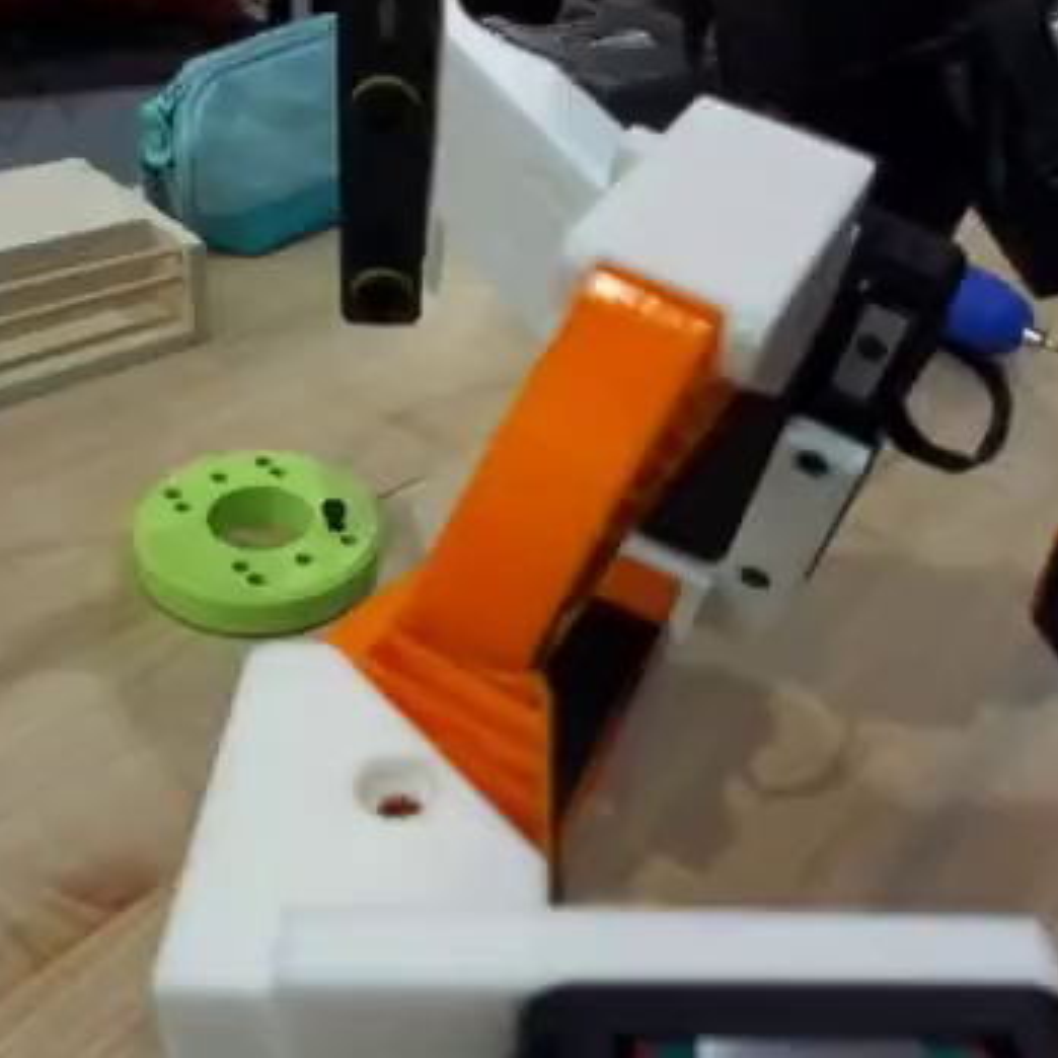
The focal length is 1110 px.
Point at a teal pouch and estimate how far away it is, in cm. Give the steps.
Location: (238, 126)
Edges: (238, 44), (238, 253)
Span in the image = 253 - 44 = 209 px
True span ≈ 10.9 cm
Depth = focal length × true span / span in the image = 1110 × 10.9 / 209 = 57.9 cm
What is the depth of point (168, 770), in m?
0.338
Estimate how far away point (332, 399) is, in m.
0.509
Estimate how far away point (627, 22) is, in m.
0.864
